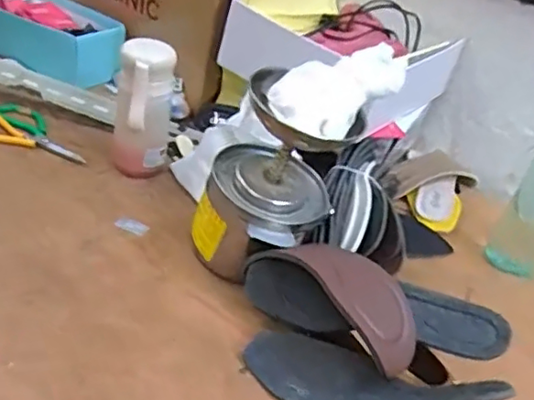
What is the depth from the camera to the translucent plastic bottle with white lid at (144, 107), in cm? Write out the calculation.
Opposite edges: (150, 38), (137, 178)
Real span across the view ~ 18.7 cm
Span in pixels = sqrt((150 - 137)**2 + (178 - 38)**2) = 141 px
Focal length ~ 590 px
Depth = focal length * real span / span in pixels = 590 * 18.7 / 141 = 78.2 cm
